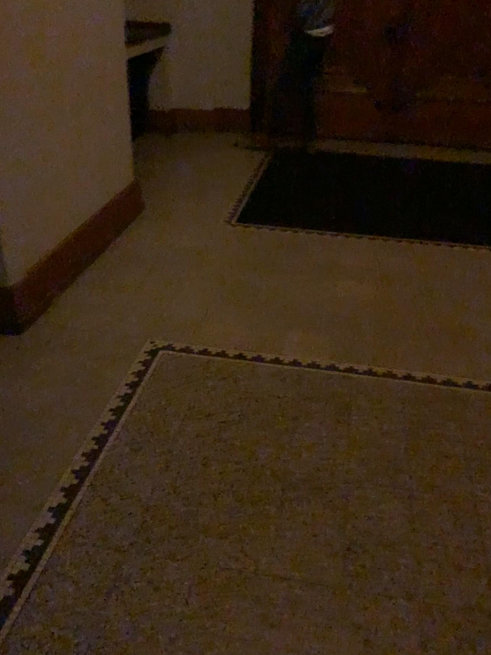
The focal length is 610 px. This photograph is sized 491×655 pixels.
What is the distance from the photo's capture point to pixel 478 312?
301 cm

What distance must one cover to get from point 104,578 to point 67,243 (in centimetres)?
190

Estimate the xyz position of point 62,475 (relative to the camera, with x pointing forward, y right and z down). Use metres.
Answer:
(1.95, -0.58, 0.47)

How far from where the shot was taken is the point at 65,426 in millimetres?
2156

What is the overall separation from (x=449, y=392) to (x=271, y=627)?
127 cm

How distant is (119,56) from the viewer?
3.55 metres

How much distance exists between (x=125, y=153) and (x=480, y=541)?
3.03 metres

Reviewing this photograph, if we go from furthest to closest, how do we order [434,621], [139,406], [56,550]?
[139,406] → [56,550] → [434,621]

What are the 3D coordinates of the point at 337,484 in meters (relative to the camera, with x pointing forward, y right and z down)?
(1.96, 0.30, 0.51)

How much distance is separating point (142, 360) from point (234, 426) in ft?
1.84

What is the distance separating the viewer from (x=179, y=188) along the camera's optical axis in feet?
14.7

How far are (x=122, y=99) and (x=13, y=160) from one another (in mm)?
1382

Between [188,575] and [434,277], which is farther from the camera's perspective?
[434,277]

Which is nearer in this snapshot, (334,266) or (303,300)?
(303,300)

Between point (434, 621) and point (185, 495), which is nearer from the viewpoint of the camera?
point (434, 621)

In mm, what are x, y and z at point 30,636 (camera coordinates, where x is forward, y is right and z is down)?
(1491, -522, 750)

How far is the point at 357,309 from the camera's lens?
3.00 meters

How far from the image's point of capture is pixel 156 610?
1557mm

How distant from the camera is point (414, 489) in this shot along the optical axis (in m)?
1.95

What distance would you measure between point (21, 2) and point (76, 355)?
1438 mm

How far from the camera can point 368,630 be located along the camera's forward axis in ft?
5.02

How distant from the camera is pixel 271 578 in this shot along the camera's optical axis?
165cm

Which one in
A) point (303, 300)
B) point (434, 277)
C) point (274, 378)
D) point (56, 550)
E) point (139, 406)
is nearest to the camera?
point (56, 550)
